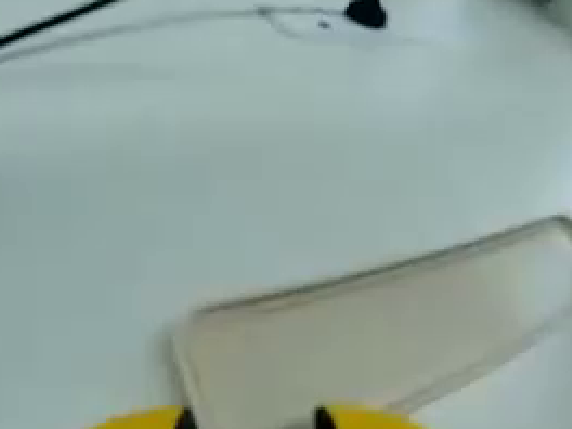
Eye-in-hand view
Prompt: Is distance camera to the surface at [430, 228] smaller than 10 cm?
Response: No.

Prompt: Give the depth of the plug seen at [365, 16] relative to the camera.
Response: About 34.1 cm.

Prompt: Of the two, the surface at [159, 16] and the surface at [94, 141], which one is farther back?
Response: The surface at [159, 16].

